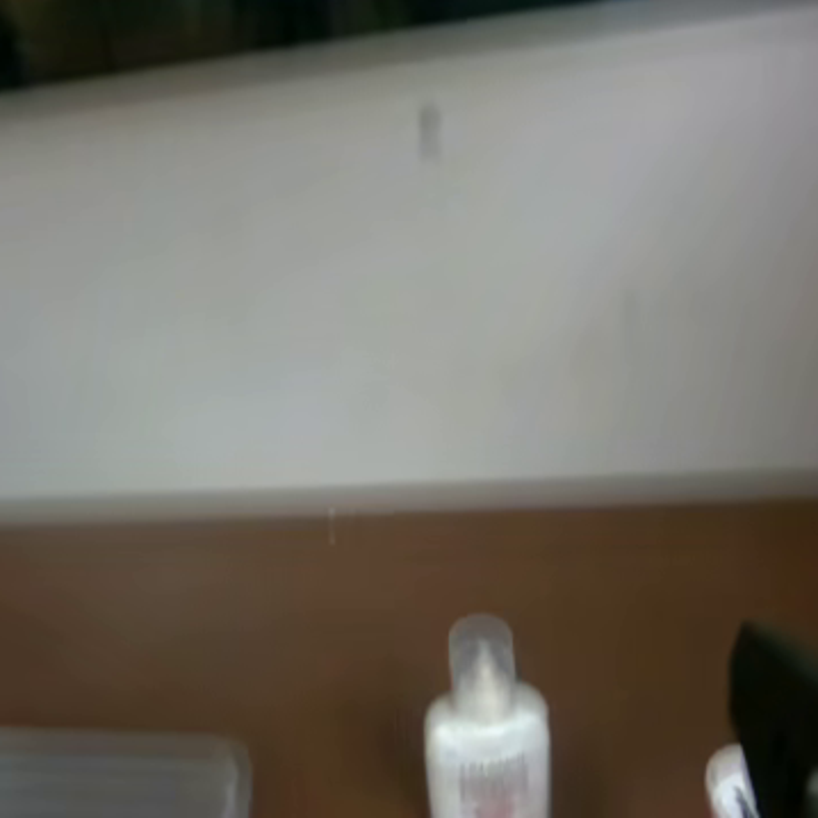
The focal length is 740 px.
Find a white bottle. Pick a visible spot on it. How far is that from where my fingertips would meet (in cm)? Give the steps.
Where the fingertips would meet: at (313, 676), depth: about 9.5 cm
White bottle: at (486, 730), depth: about 35.7 cm
Ahead = object depth - fingertip depth = 35.7 - 9.5 = 26.2 cm
Right of the fingertips: about 8.3 cm
Down from the fingertips: about 12.3 cm
Straight-line distance = sqrt(ahead^2 + right^2 + down^2) = sqrt(26.2^2 + 8.3^2 + 12.3^2) = 30.1 cm
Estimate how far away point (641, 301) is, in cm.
61.6
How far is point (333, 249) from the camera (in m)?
0.629
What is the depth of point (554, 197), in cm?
58.8
